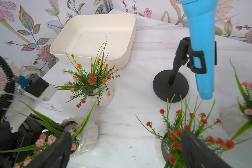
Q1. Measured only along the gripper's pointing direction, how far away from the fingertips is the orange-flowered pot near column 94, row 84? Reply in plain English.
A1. That'd be 6.6 inches.

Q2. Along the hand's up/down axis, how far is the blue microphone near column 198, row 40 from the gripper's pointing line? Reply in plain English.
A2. Should be 2.4 inches up.

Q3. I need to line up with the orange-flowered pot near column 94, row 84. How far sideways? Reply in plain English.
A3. For the orange-flowered pot near column 94, row 84: 3.0 inches left.

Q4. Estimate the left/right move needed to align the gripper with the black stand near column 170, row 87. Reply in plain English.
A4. 5.8 inches right to line up with the black stand near column 170, row 87.

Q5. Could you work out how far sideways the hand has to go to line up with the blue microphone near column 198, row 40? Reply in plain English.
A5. Something like 4.7 inches right.

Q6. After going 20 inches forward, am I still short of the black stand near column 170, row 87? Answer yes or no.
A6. no

